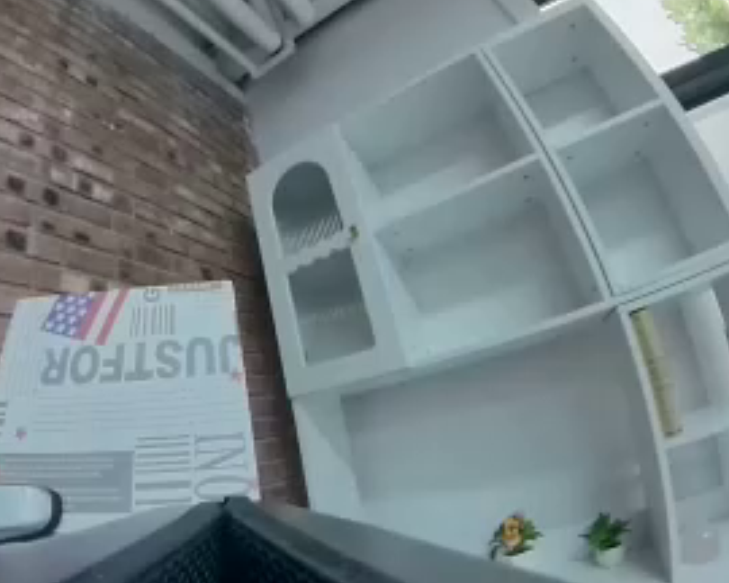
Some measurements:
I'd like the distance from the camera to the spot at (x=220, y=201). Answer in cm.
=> 117.9 centimeters
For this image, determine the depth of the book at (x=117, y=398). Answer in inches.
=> 8.1 inches
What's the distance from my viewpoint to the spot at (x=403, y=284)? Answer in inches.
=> 41.1 inches
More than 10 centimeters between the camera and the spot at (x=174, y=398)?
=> Yes
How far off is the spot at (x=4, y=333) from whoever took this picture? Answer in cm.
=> 45.4 centimeters
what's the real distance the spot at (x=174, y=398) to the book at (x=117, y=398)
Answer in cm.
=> 3.5 centimeters
